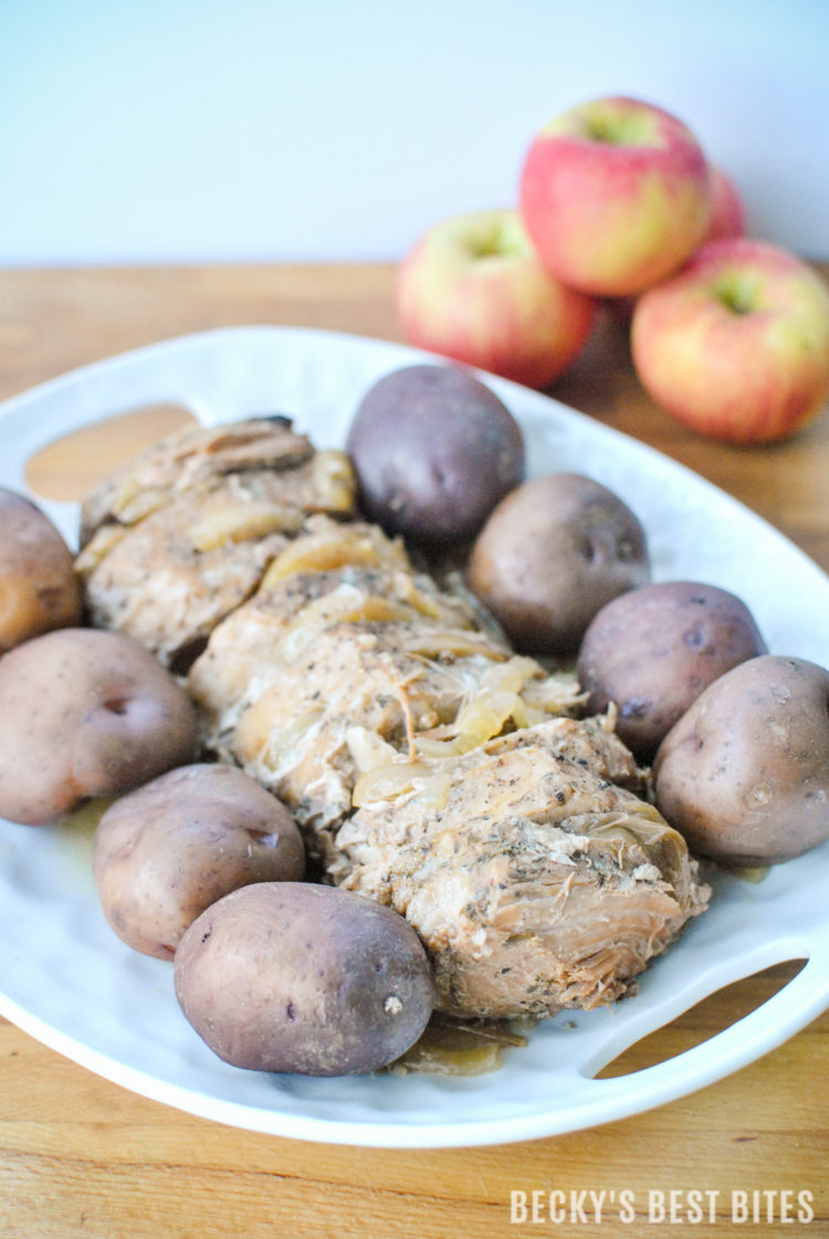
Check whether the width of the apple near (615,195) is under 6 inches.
Yep
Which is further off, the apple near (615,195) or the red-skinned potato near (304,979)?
apple
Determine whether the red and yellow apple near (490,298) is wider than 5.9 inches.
Nope
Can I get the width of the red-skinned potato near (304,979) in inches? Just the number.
1.9
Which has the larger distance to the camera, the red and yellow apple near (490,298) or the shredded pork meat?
red and yellow apple
